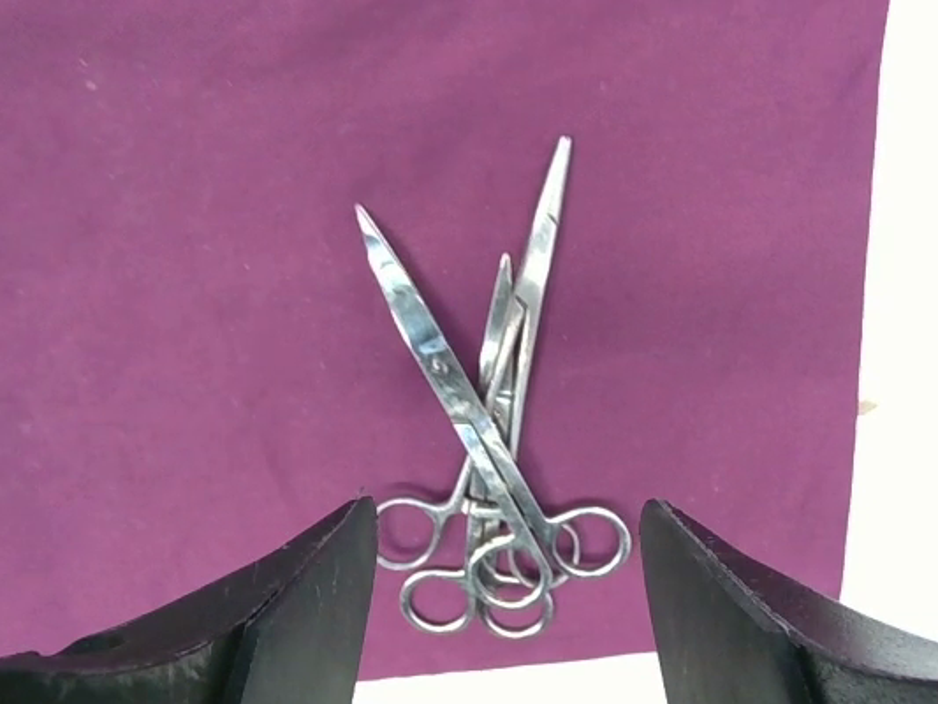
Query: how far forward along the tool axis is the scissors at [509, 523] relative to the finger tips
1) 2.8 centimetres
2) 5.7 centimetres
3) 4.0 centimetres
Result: 3)
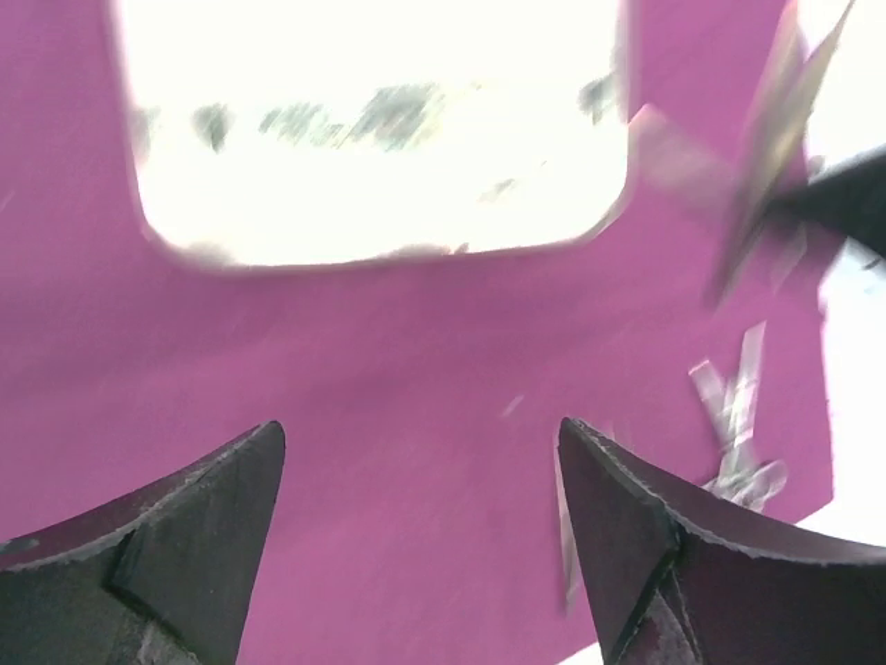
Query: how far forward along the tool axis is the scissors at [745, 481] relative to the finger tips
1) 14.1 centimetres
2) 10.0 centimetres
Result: 2)
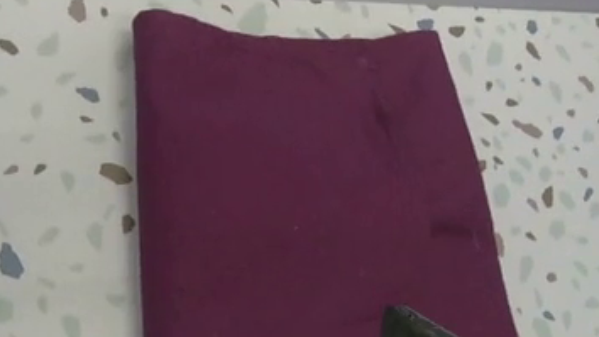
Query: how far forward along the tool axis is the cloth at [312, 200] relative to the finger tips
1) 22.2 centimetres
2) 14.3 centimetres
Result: 1)
